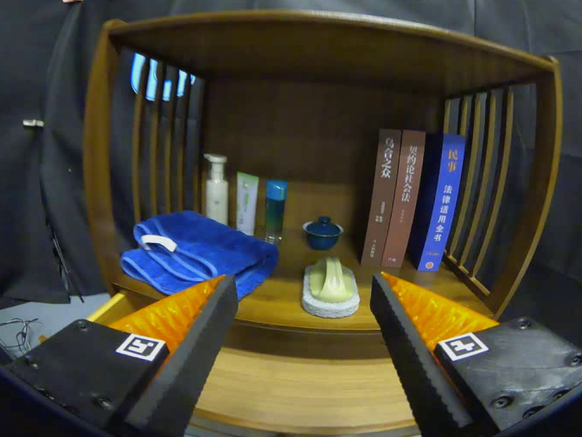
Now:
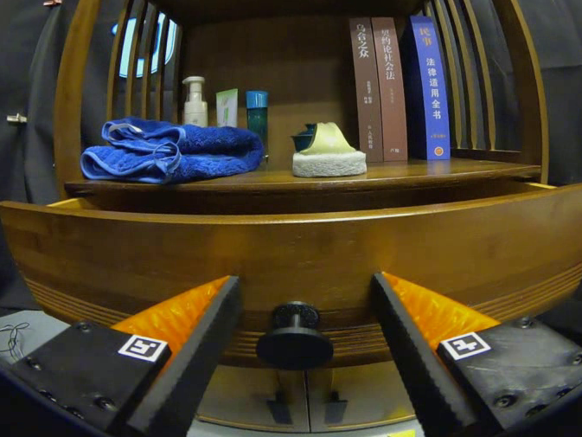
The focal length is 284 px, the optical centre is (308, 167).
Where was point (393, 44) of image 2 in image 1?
[417, 165]
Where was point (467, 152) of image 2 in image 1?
[454, 267]
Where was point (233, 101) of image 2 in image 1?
[253, 188]
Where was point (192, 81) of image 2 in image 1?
[214, 162]
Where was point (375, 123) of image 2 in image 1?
[380, 238]
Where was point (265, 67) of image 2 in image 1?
[288, 139]
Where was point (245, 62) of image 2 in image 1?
[268, 131]
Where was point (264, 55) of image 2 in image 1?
[288, 127]
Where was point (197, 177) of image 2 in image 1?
hidden
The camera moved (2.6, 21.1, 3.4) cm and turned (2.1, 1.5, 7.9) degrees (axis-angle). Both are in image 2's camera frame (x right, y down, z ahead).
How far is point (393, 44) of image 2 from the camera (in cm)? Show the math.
In image 1: (417, 165)
Lens distortion: too large to triangulate
Depth by eye ≈ 40.0 cm
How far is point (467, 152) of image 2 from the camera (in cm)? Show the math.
In image 1: (454, 267)
Lens distortion: too large to triangulate
Depth by eye ≈ 39.3 cm
